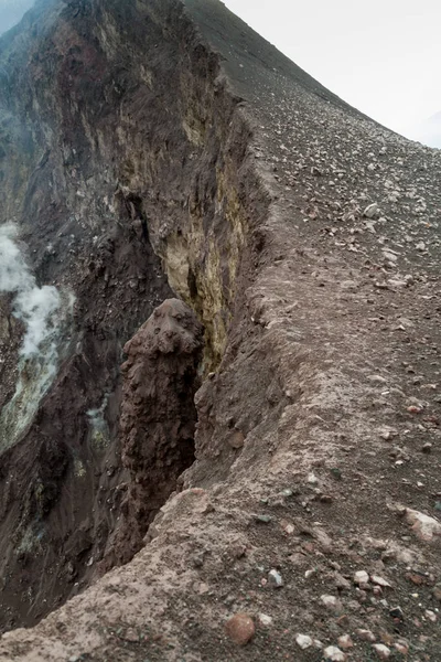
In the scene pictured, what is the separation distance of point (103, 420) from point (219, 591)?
19.1 m

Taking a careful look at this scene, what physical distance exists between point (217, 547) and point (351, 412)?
1.74 metres

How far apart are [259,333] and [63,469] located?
16.7 metres

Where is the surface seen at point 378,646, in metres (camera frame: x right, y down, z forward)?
(0.77, 1.54, 2.36)

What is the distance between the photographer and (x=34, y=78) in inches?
1176

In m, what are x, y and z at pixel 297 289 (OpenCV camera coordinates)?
(1.05, -0.57, 6.64)

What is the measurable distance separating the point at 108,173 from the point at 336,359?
74.3 feet

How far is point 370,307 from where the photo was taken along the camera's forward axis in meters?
6.06

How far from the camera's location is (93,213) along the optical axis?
26.6 meters

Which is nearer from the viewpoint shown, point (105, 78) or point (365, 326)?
point (365, 326)

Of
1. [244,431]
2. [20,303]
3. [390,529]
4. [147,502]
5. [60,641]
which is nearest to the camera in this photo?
[60,641]

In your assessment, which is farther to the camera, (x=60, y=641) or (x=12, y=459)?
(x=12, y=459)

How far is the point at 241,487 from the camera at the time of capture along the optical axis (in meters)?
3.54

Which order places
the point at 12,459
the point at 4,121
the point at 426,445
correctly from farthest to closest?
1. the point at 4,121
2. the point at 12,459
3. the point at 426,445

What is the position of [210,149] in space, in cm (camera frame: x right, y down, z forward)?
(-34, -588, 1565)

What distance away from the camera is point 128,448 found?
10.8 meters

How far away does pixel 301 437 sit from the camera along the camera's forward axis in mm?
3854

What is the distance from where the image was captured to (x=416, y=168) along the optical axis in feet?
37.2

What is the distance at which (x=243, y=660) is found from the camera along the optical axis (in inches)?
92.0

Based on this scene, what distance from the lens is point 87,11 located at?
79.0 ft

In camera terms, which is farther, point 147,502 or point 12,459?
point 12,459

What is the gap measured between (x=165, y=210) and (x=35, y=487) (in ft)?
40.8

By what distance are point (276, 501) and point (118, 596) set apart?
1127 millimetres
